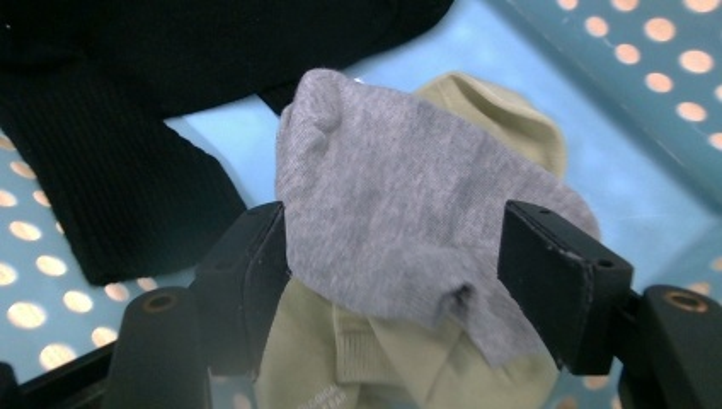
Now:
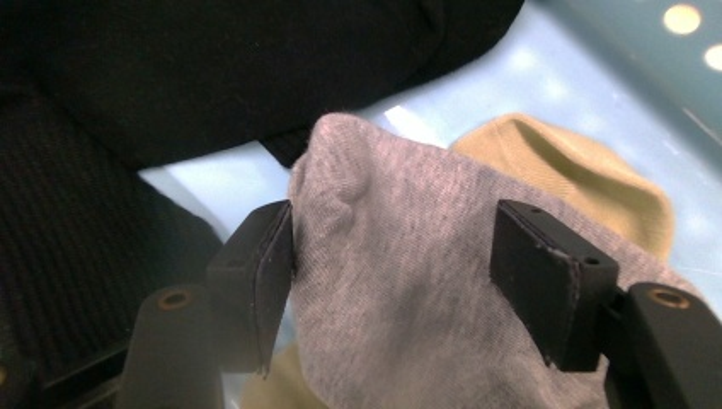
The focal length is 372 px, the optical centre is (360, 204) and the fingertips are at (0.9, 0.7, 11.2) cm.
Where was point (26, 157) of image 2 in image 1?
[78, 104]
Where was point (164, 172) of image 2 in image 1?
[183, 121]
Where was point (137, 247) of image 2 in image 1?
[161, 174]
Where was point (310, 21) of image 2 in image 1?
[298, 1]
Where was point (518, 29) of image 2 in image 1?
[457, 9]
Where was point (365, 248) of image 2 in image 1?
[335, 165]
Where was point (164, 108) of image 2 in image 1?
[184, 70]
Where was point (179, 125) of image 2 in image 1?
[196, 82]
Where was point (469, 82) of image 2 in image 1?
[420, 50]
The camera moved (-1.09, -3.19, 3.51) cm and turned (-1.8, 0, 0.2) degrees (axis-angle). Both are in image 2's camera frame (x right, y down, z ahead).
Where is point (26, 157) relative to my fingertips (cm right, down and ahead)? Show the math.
Same point in image 1: (78, 104)
Lens distortion: small
Without the rotation = (78, 104) rotated by (1.8, 0, -0.2) degrees = (75, 92)
Disparity in y = 92 - 157 = -65 px
Pixels from centre = 92 - 204 = -112 px
Depth = (focal length · move down - pixels from centre · move ahead) / disparity = (372 · (-3.19) - (-112) · 3.51) / (-65) = (-1186.68 - (-393.12)) / (-65) = -793.56 / (-65) = 12.2 cm
Right of the camera ≈ -11.1 cm
Down from the camera ≈ -1.6 cm
Offset = (right, down, depth) - fingertips = (-11.1, -1.6, 12.2) - (0.9, 0.7, 11.2) = (-12.0, -2.3, 1.0) cm
Would the fingertips close on that exact spot? no
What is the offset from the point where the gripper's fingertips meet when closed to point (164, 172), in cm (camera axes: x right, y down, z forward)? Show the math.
Same point in image 1: (183, 121)
Lens distortion: small
Without the rotation = (183, 121) rotated by (1.8, 0, -0.2) degrees = (181, 109)
Disparity in y = 109 - 172 = -63 px
Pixels from centre = 109 - 204 = -95 px
Depth = (focal length · move down - pixels from centre · move ahead) / disparity = (372 · (-3.19) - (-95) · 3.51) / (-63) = (-1186.68 - (-333.45)) / (-63) = -853.23 / (-63) = 13.5 cm
Right of the camera = (x - centre x) · depth / focal length = (164 - 360) · 13.5 / 372 = -7.1 cm
Down from the camera = (y - centre y) · depth / focal length = (172 - 204) · 13.5 / 372 = -1.2 cm
Offset = (right, down, depth) - fingertips = (-7.1, -1.2, 13.5) - (0.9, 0.7, 11.2) = (-8.0, -1.9, 2.3) cm
Would the fingertips close on that exact spot? no
